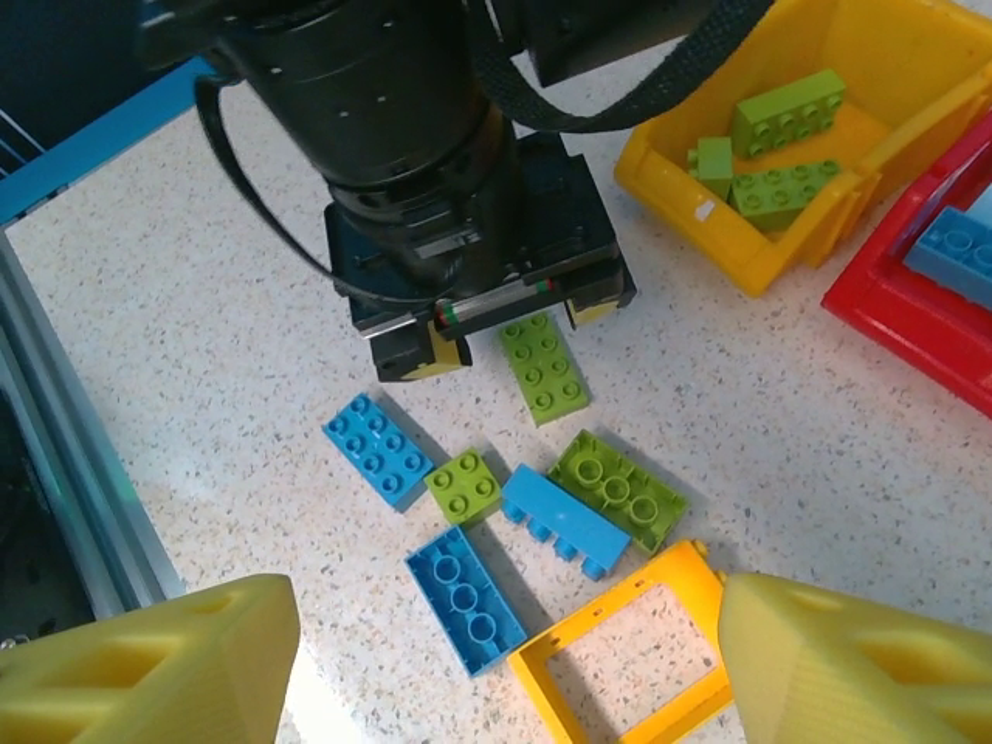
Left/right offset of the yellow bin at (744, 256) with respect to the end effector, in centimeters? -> 13 cm to the right
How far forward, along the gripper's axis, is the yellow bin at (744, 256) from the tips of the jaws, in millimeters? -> approximately 251 mm
